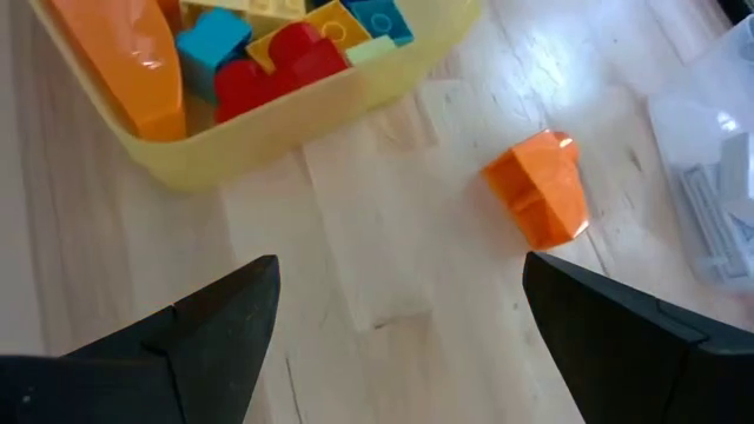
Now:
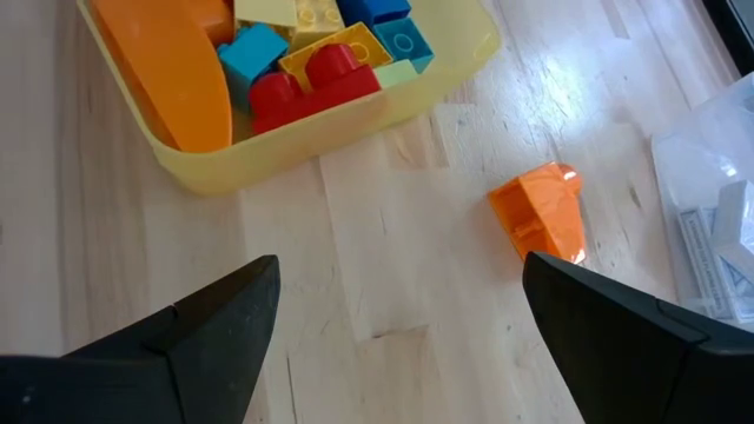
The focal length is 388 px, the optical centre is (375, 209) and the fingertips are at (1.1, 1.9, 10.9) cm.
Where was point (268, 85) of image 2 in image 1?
[232, 71]
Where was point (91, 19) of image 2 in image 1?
[44, 14]
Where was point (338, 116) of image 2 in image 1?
[310, 97]
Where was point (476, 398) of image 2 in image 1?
[488, 381]
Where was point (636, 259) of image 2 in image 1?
[642, 223]
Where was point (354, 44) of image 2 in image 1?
[329, 23]
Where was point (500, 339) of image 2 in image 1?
[507, 318]
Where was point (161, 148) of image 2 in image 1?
[131, 141]
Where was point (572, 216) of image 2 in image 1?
[571, 185]
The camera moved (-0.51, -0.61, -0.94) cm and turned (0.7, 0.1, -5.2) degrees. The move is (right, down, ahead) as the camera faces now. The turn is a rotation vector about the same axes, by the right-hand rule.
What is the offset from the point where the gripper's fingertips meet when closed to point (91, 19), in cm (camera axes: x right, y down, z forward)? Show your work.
Match in image 1: (44, 14)
Lens distortion: small
With the camera's turn undone = (44, 14) rotated by (-0.7, -0.1, 5.2) degrees = (64, -9)
Shift in y = -9 − 19 = -28 px
Pixels from centre = -9 − 209 = -218 px
Depth = (focal length × move down − pixels from centre × move ahead) / shift = (388 × (-0.61) − (-218) × (-0.94)) / (-28) = (-236.68 − 204.92) / (-28) = -441.6 / (-28) = 15.8 cm
Right of the camera ≈ -11.8 cm
Down from the camera ≈ -7.9 cm
From the fingertips = (right, down, depth) − fingertips = (-11.8, -7.9, 15.8) − (1.1, 1.9, 10.9) = (-12.9, -9.8, 4.9) cm
If I closed now, would that point be between the fingertips? no
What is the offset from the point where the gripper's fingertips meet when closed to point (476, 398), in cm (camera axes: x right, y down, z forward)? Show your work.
Match in image 1: (488, 381)
Lens distortion: small
With the camera's turn undone = (488, 381) rotated by (-0.7, -0.1, 5.2) degrees = (472, 396)
Shift in x = 472 − 476 = -4 px, too small to triangulate
Depth by eye ≈ 21.1 cm
Right of the camera = (x − centre x) × depth / focal length = (476 − 375) × 21.1 / 388 = 5.5 cm
Down from the camera = (y − centre y) × depth / focal length = (398 − 209) × 21.1 / 388 = 10.3 cm
From the fingertips = (right, down, depth) − fingertips = (5.5, 10.3, 21.1) − (1.1, 1.9, 10.9) = (4.4, 8.4, 10.2) cm
If I closed now, would that point be between the fingertips? no
